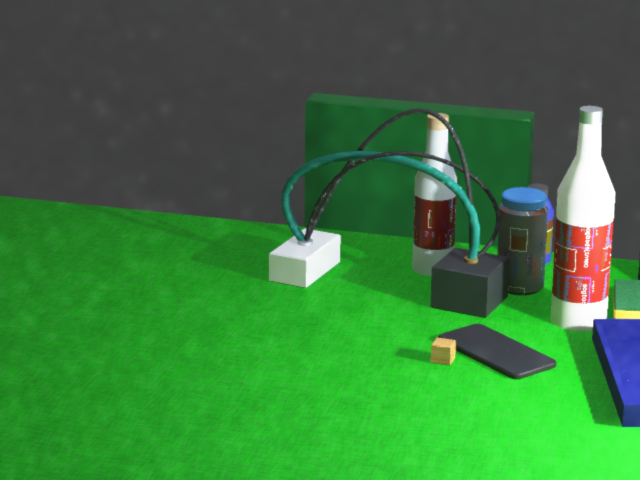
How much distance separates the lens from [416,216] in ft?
9.598

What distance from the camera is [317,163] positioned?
288.0 centimetres

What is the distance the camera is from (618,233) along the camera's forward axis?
4.962 m

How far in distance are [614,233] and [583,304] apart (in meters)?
2.249

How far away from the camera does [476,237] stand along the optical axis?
280.7 cm

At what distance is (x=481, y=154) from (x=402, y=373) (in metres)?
2.179

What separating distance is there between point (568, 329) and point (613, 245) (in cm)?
215.7

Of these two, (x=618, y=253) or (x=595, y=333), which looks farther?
(x=618, y=253)

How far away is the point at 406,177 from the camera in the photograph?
4821mm

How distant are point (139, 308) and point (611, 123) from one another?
3195 mm

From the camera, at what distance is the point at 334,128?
15.828ft

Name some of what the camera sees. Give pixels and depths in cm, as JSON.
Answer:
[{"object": "block", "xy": [443, 351], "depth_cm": 264.3}, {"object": "bottle", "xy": [583, 232], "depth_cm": 270.8}]

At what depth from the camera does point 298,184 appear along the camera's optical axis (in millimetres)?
5274

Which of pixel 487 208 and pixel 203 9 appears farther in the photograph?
pixel 203 9

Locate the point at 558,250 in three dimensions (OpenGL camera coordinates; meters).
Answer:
(0.320, -0.014, -2.741)

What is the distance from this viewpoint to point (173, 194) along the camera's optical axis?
17.031 ft

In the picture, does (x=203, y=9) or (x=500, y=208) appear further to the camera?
(x=203, y=9)

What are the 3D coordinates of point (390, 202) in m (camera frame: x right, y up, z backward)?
(0.167, 0.089, -4.853)
